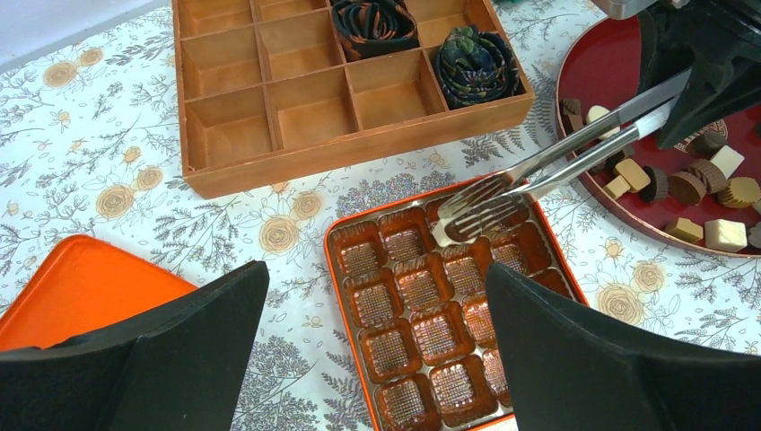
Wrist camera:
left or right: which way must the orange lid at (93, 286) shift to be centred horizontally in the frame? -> Right.
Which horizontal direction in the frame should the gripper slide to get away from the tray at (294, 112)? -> Right.
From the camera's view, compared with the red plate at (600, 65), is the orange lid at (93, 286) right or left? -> Left.
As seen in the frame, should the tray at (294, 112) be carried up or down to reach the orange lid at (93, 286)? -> Down.
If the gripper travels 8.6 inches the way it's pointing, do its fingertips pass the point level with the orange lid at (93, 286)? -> Yes.
